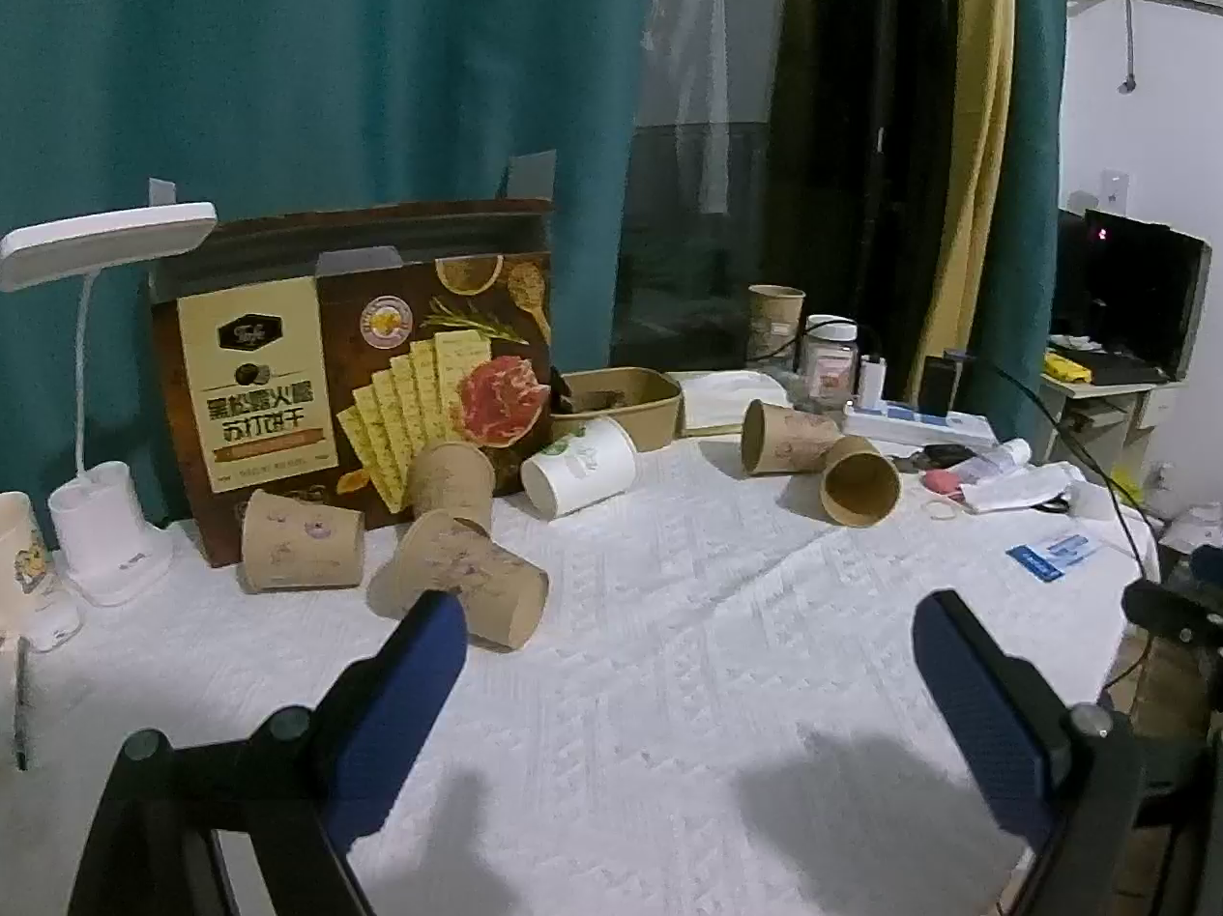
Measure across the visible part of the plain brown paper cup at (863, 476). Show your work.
True size ≈ 7.3 cm
Endpoints: (827, 512), (884, 457)
Size in pixels = sqrt((884 - 827)^2 + (512 - 457)^2) = 79 px
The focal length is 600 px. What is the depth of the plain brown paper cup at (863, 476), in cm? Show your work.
Depth = focal length * true size / size in pixels = 600 * 7.3 / 79 = 55.4 cm
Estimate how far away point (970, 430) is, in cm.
67.6
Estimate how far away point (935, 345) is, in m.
1.08
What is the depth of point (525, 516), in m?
0.50
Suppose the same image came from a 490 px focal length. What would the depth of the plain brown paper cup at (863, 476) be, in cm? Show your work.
Depth = focal length * true size / size in pixels = 490 * 7.3 / 79 = 45.3 cm
